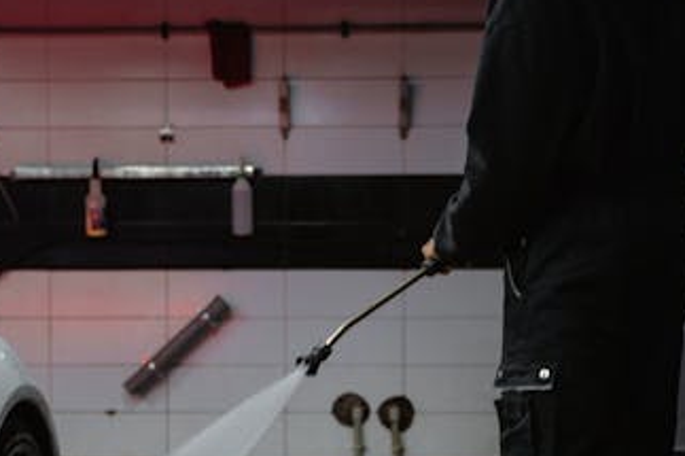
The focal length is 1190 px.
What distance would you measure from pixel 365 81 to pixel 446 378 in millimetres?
1479

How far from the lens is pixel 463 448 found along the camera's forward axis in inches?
222

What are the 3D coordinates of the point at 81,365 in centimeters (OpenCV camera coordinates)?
(-126, 67, 570)

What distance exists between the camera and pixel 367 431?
5.66 metres

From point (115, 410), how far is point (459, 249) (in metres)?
3.93

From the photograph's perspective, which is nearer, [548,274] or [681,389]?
[548,274]

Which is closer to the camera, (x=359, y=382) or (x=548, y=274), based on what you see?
(x=548, y=274)

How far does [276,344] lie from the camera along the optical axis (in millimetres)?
5731

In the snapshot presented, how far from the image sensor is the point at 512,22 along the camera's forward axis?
1.92 m

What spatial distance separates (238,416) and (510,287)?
3.93 m

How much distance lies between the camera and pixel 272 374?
571 centimetres

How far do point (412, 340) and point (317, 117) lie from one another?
1.17 meters

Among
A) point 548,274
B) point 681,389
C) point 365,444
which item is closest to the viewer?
point 548,274

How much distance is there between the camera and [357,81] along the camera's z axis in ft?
19.1

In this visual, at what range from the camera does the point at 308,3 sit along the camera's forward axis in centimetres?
587

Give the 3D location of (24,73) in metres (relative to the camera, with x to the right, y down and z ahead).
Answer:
(-1.55, -0.75, 5.84)

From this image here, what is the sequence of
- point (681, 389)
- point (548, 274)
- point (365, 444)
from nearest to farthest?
point (548, 274) → point (681, 389) → point (365, 444)

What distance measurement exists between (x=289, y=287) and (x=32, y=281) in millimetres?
1242

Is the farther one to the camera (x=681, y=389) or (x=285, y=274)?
(x=285, y=274)

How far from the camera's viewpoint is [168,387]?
5697mm

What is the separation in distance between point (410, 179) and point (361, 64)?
1.98 ft

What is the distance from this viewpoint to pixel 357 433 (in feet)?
18.2

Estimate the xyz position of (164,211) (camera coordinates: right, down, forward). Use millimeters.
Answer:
(-860, -79, 5750)
